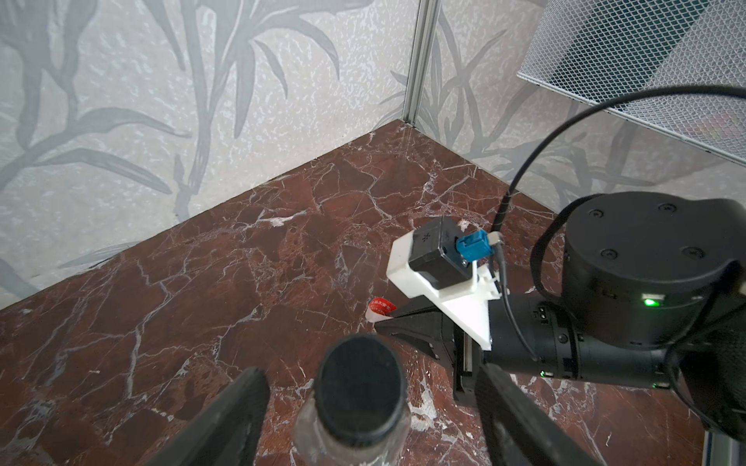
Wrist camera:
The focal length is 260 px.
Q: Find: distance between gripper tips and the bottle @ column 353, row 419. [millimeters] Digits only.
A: 24
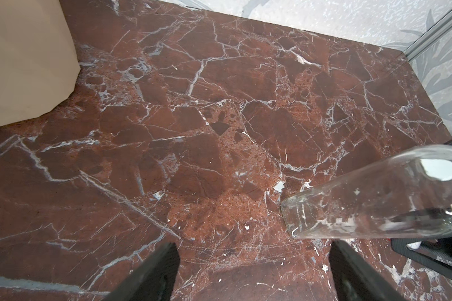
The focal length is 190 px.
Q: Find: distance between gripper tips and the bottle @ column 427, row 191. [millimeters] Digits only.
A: 120
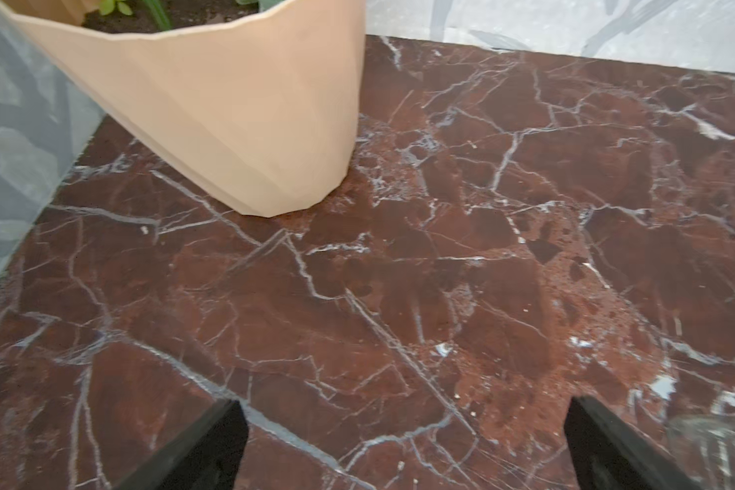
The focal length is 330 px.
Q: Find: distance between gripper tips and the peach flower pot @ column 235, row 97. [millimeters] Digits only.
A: 162
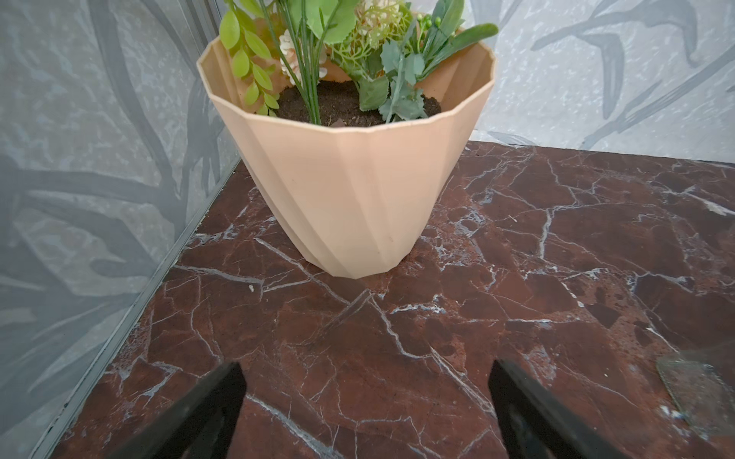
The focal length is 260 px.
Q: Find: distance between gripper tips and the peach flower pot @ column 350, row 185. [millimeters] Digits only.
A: 91
